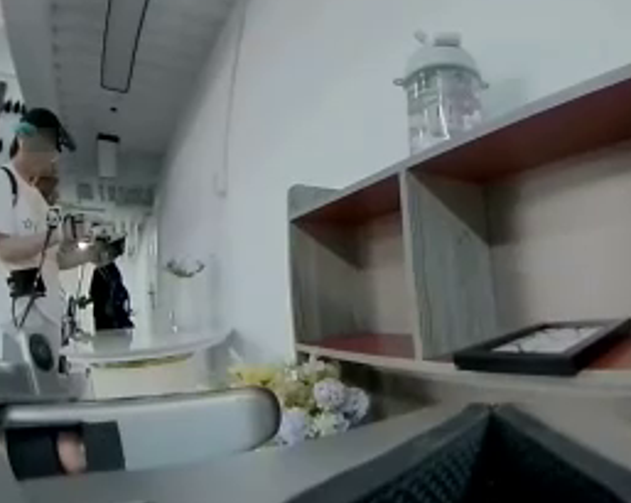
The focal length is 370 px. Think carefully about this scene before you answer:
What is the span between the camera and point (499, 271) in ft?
1.346

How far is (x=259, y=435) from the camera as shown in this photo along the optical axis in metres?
0.154

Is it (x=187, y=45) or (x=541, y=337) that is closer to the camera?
(x=541, y=337)

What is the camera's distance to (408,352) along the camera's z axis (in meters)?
0.412

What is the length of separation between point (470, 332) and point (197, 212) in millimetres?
1975

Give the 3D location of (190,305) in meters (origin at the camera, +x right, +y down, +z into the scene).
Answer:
(-0.545, 0.229, 1.722)

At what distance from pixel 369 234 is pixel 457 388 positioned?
30.9 centimetres

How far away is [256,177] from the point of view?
1.278 meters

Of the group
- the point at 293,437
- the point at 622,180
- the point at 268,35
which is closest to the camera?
the point at 622,180

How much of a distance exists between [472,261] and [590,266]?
0.460ft

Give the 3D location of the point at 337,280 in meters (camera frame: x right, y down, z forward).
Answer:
(0.037, 0.052, 0.676)

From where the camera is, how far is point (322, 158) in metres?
0.855

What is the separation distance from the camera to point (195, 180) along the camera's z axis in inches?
91.00

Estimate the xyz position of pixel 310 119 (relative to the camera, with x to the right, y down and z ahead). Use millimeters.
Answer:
(-25, -326, 933)

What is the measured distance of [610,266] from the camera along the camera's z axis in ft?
0.934

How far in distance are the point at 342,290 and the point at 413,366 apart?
12.50 inches

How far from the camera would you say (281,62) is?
118.7 centimetres

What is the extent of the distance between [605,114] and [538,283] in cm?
20.8

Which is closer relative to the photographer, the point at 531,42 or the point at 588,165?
the point at 588,165

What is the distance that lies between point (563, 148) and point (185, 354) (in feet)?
3.454

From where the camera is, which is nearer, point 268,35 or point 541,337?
point 541,337

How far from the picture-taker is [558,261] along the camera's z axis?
338 millimetres

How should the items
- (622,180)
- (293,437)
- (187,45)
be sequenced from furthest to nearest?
1. (187,45)
2. (293,437)
3. (622,180)
